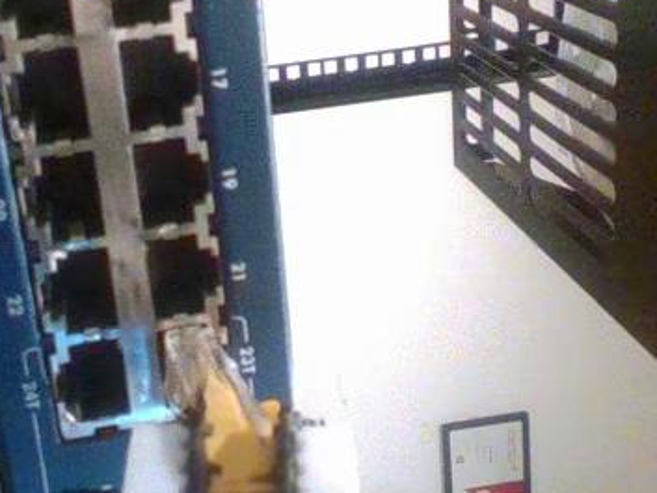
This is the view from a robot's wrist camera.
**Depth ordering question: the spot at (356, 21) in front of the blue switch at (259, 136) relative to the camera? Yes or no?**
No.

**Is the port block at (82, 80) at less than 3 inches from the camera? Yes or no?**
No.

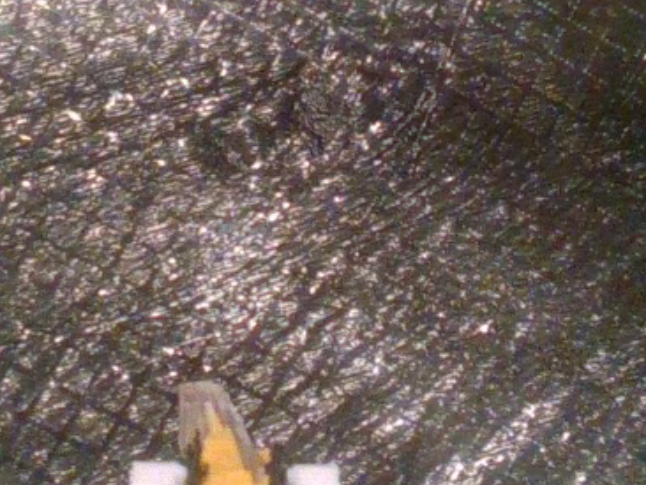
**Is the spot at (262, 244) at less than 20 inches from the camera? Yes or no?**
Yes.

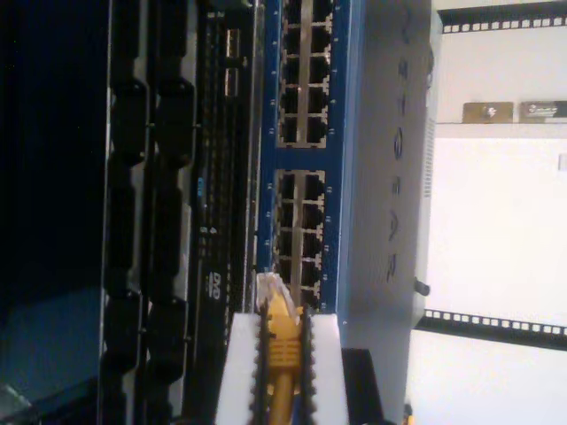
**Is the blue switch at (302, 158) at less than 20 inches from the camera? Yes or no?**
Yes.

